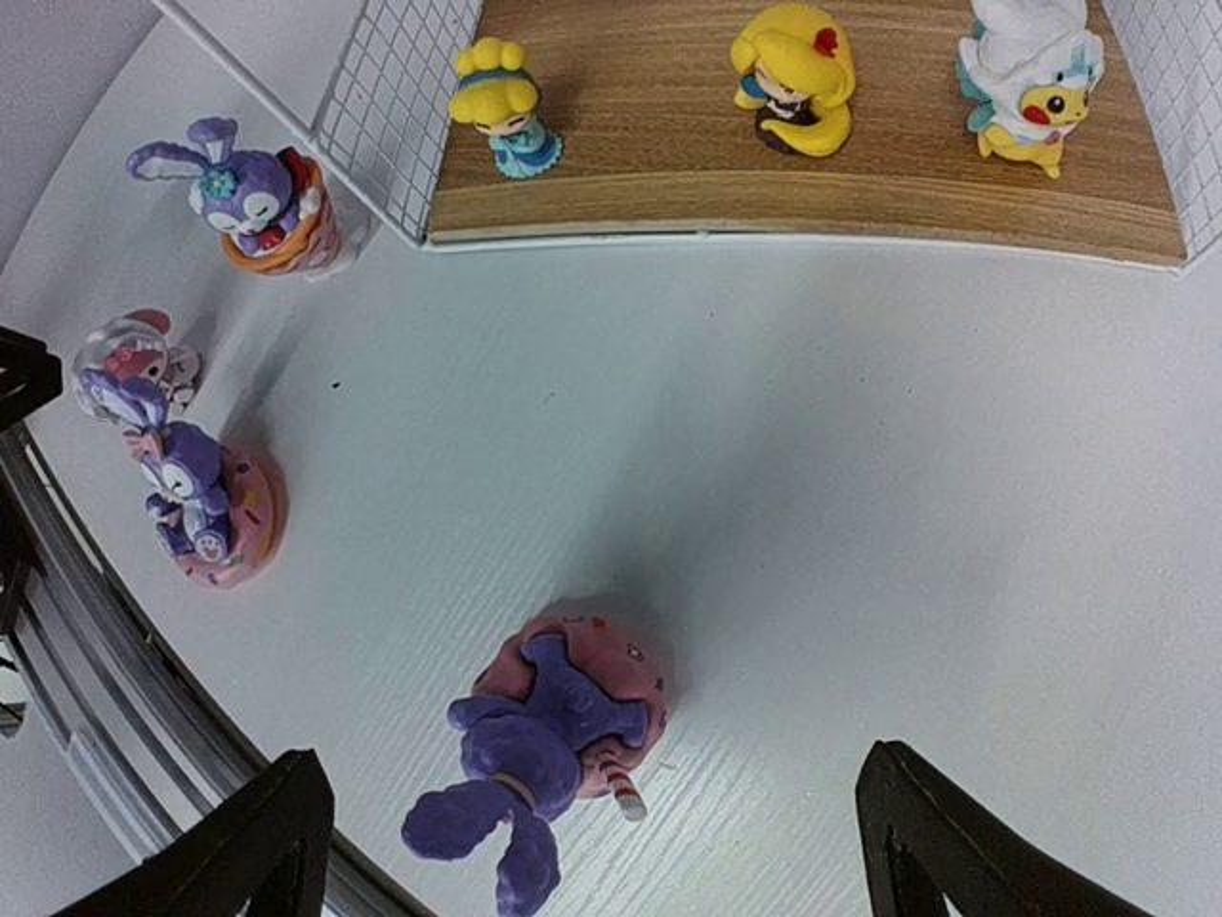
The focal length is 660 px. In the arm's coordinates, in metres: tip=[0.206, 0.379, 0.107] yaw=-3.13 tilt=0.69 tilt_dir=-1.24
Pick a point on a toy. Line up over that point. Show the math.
Toy: at (1028, 65)
Where the gripper would land: (683, 685)
Error right in the picture ≈ 0.120 m
Error up in the picture ≈ 0.167 m
Picture right, in the arm's axes = (cos(yaw), sin(yaw)) = (cos(-3.13), sin(-3.13)) = (-1.000, -0.012)
Picture up, in the arm's axes = (-sin(yaw), cos(yaw)) = (0.012, -1.000)
Move = error right × picture right + error up × picture up = 0.120 × (-1.000, -0.012) + 0.167 × (0.012, -1.000) = (-0.118, -0.168) m
Goal = tip + move = (0.206, 0.379) + (-0.118, -0.168) = (0.088, 0.211) m
Distance to move = √((-0.118)² + (-0.168)²) = 0.205 m
Lined up already (within 0.02 m)? 0.205 ≥ 0.02, so no
